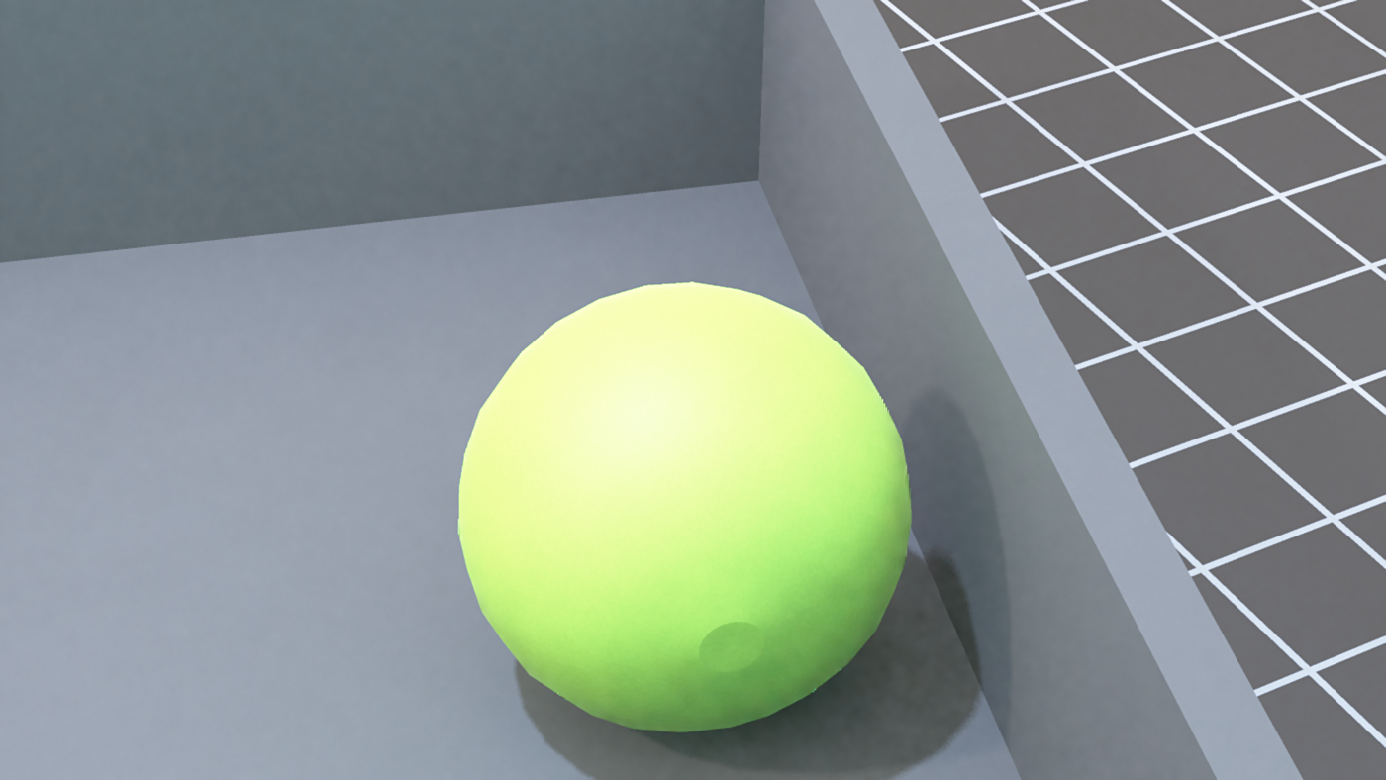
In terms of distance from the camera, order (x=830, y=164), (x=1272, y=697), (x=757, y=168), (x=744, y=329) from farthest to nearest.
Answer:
(x=757, y=168) → (x=830, y=164) → (x=1272, y=697) → (x=744, y=329)

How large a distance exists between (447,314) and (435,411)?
0.116ft

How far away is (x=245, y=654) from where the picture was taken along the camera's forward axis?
0.520 meters

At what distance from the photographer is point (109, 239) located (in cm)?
62.5

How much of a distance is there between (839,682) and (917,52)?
0.799 feet

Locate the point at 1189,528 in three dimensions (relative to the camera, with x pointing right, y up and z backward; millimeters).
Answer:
(102, -28, -558)

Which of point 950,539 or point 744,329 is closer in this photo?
point 744,329

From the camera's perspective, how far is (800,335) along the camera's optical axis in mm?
476

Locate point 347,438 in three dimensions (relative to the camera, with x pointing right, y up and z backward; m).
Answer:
(-0.073, -0.010, -0.573)

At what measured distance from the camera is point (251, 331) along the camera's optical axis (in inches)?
23.73

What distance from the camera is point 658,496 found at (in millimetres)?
453

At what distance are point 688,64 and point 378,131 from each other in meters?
0.073

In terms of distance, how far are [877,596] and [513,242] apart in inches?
7.31

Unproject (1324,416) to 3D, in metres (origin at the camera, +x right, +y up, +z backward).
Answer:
(0.137, -0.006, -0.589)

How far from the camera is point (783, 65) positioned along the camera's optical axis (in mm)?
614

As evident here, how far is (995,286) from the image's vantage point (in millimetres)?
495

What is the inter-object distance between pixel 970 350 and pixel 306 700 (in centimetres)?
14.0

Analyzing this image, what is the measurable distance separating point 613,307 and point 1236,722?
0.136m

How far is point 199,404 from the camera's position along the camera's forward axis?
0.581m

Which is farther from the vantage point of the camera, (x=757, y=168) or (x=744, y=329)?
(x=757, y=168)

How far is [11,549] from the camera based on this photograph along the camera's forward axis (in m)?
0.543

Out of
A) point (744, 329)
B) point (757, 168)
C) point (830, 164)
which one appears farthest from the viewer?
point (757, 168)
